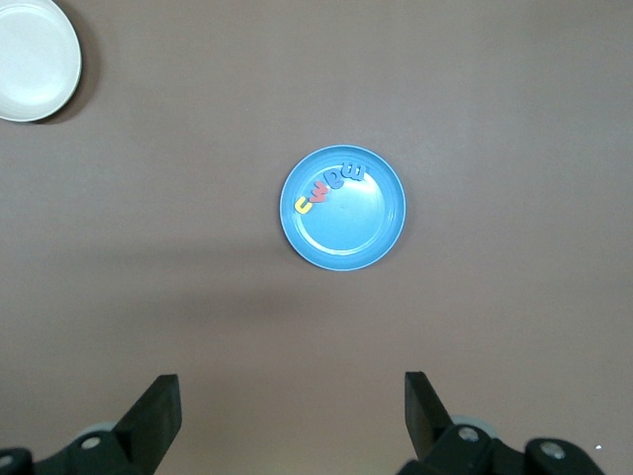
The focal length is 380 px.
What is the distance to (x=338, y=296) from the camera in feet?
2.101

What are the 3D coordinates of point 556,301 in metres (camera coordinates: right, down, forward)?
(0.398, 0.104, 0.636)

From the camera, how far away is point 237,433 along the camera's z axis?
66.9 centimetres

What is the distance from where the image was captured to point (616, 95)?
0.597m

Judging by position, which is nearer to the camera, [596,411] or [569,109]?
[569,109]

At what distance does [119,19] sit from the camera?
596mm

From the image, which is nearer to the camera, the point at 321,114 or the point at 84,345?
the point at 321,114

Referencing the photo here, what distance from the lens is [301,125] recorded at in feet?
2.003

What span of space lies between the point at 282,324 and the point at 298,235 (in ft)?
0.512

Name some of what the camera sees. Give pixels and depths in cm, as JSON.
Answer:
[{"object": "blue plate", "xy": [341, 209], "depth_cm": 61.9}]

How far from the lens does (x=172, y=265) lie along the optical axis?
63.9 centimetres

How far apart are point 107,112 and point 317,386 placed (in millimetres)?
572

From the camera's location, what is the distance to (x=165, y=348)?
2.149 feet

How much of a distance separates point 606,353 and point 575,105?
1.371 ft

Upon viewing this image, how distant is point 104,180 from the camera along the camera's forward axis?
62.5 cm

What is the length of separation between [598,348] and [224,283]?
645 millimetres

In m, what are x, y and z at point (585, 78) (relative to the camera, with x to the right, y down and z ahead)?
(0.418, -0.252, 0.595)
